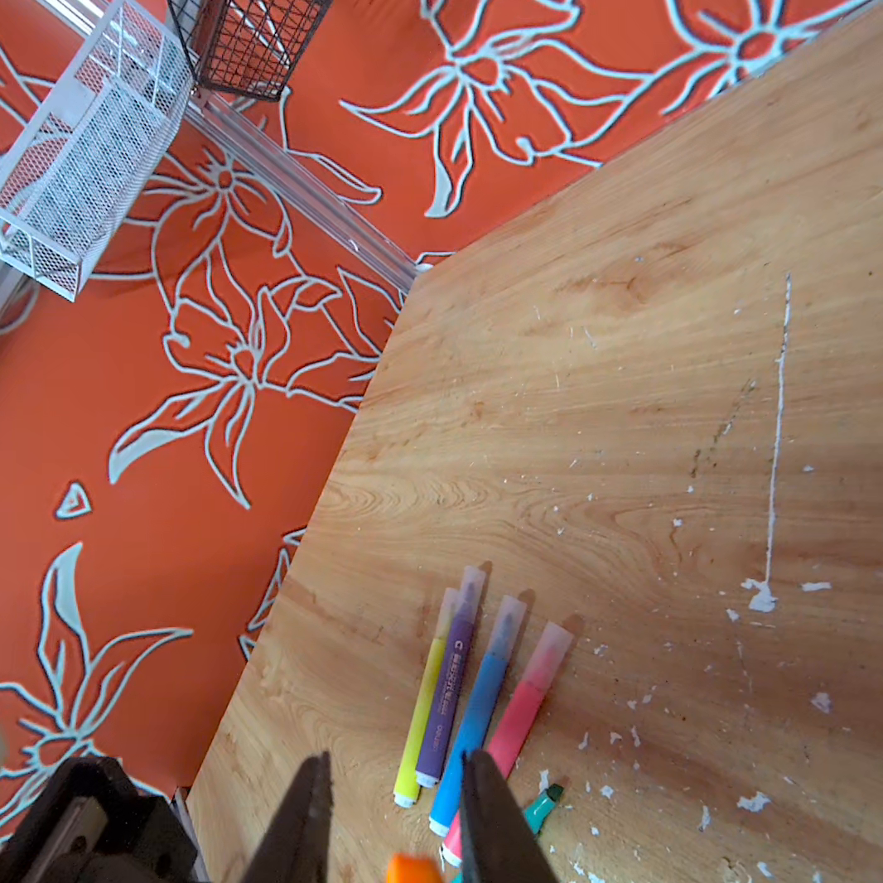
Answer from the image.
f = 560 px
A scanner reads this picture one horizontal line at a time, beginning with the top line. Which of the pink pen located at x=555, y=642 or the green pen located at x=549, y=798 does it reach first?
The pink pen.

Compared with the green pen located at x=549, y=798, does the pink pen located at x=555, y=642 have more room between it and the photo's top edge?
No.

